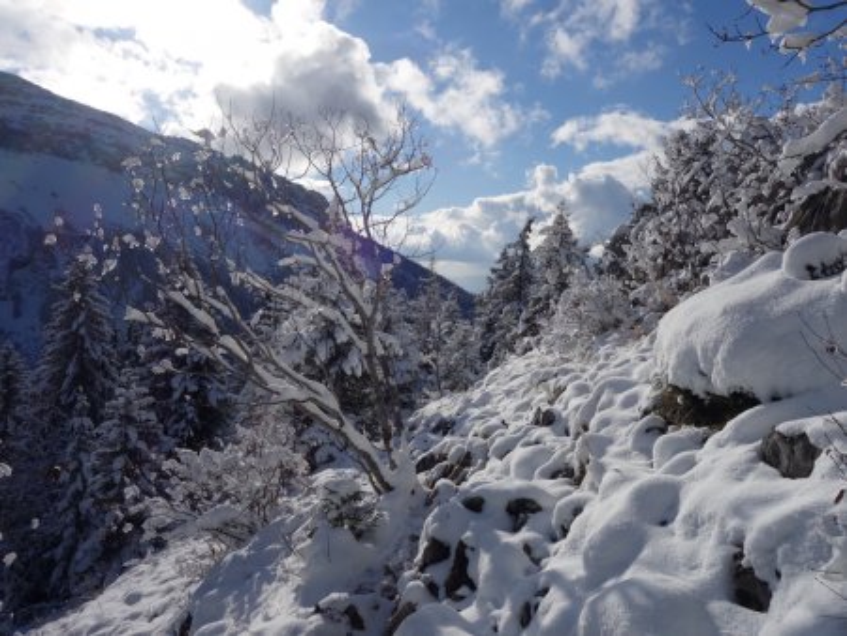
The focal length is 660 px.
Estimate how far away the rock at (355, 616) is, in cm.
679.7
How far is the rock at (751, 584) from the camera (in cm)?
397.7
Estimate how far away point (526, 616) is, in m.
5.191
